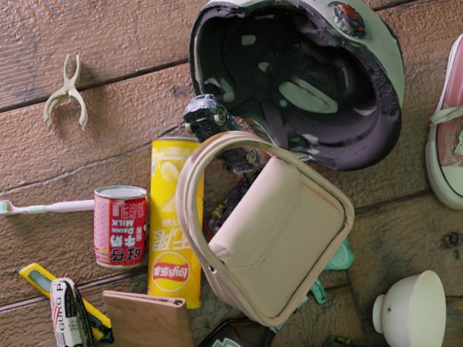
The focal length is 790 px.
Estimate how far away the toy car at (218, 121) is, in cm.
97.4
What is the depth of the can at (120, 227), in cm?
99.5
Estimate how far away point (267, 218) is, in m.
0.88
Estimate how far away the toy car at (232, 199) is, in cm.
101.4
